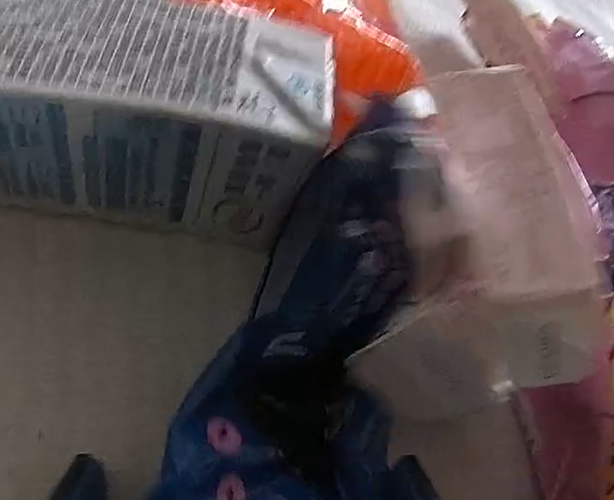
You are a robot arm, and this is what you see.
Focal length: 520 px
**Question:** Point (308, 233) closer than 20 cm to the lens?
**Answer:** Yes

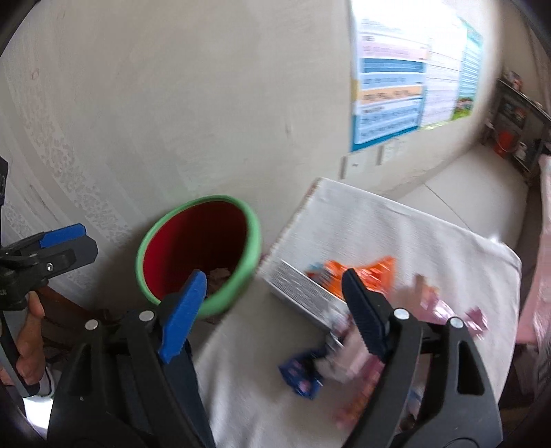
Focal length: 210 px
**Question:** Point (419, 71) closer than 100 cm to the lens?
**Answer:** Yes

